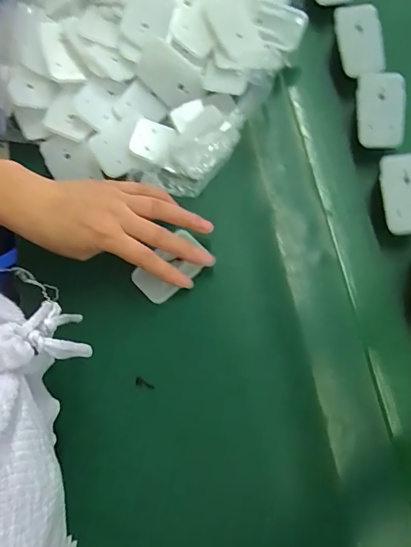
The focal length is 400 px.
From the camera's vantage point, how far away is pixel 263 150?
413 millimetres

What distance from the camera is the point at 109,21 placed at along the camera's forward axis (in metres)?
0.436

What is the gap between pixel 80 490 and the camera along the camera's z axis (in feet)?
1.079

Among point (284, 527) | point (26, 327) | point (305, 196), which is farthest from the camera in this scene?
point (305, 196)

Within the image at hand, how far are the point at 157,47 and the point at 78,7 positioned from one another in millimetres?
103

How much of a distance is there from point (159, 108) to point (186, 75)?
40 millimetres

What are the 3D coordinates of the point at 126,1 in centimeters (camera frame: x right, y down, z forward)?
(-7.6, -27.2, 44.2)

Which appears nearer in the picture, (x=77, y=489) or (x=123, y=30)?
(x=77, y=489)

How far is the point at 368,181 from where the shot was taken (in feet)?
1.291

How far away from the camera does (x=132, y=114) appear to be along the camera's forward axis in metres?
0.422

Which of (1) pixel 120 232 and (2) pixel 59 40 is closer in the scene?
(1) pixel 120 232

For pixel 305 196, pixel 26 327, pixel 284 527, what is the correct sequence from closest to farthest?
pixel 26 327, pixel 284 527, pixel 305 196

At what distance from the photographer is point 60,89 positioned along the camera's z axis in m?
0.417

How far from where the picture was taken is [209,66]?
0.419 m

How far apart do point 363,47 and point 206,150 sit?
19.4cm

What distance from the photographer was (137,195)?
1.170 ft

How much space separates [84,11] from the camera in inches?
17.51

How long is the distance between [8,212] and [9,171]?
1.28 inches

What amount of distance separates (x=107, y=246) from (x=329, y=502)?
0.926 ft

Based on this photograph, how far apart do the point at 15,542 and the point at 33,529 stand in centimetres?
1.5

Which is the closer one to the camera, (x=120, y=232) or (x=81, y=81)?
(x=120, y=232)

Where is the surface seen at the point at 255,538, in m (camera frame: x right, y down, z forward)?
(0.042, 0.220, 0.312)

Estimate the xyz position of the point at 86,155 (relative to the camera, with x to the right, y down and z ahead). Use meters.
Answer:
(-0.110, -0.110, 0.406)
